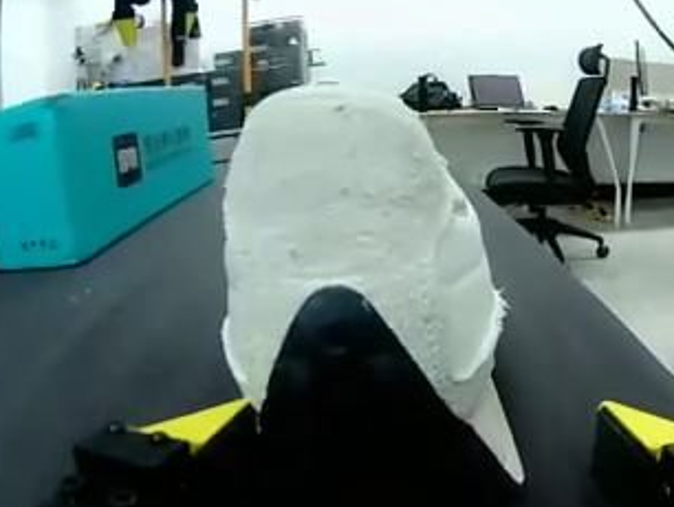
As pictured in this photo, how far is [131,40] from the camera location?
483mm

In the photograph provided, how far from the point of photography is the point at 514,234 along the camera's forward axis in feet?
1.180

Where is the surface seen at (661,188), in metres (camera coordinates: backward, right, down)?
(-2.918, 2.475, -0.508)

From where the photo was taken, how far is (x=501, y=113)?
2.507 meters

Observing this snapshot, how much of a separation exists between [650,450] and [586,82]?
7.947 feet

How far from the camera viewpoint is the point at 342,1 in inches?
110.46

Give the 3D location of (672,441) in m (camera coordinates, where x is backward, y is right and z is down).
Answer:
(-0.066, 0.062, 0.037)

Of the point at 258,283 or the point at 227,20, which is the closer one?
the point at 258,283

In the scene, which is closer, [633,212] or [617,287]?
[617,287]

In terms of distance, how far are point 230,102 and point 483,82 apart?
5.391ft

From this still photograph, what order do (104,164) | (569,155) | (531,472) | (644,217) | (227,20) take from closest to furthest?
1. (531,472)
2. (104,164)
3. (569,155)
4. (644,217)
5. (227,20)

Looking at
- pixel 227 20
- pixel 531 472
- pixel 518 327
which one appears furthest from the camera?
pixel 227 20

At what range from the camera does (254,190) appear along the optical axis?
0.088 m

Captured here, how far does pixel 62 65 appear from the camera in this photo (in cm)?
311.0

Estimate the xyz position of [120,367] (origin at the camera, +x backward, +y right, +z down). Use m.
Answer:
(-0.224, -0.118, 0.059)

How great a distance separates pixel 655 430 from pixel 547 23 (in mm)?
3362

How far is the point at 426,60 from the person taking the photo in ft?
9.509

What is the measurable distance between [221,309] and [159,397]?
0.304 feet

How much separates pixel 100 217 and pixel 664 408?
1.563 ft

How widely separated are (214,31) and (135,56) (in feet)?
2.119

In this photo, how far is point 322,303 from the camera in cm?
8.2

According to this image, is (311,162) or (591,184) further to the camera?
(591,184)

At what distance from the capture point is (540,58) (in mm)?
2781
